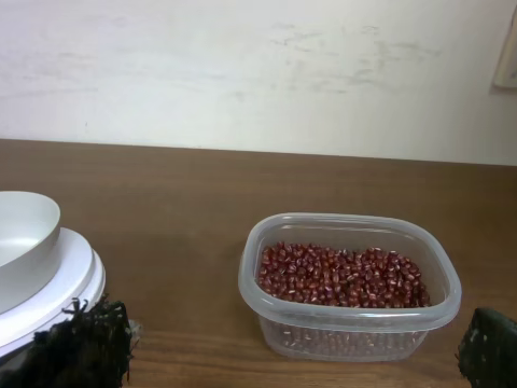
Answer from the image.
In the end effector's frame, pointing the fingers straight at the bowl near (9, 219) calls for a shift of 25.6 cm left and 7.4 cm down.
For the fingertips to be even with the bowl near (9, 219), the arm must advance 19.1 cm.
